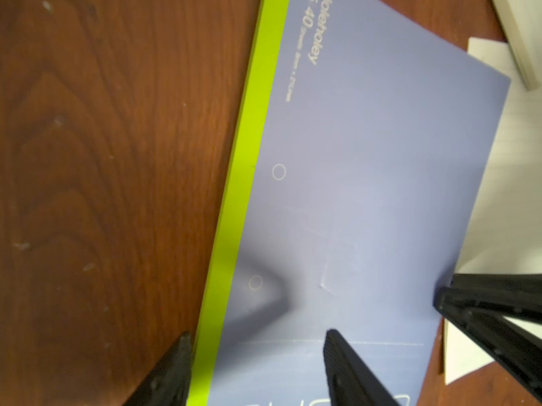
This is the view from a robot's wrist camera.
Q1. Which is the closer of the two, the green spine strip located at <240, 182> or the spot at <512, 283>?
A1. The green spine strip located at <240, 182>

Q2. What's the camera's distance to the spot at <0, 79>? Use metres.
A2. Approximately 0.069 metres

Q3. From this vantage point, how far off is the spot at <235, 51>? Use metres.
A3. Approximately 0.092 metres

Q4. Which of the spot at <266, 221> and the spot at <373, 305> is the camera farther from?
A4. The spot at <373, 305>

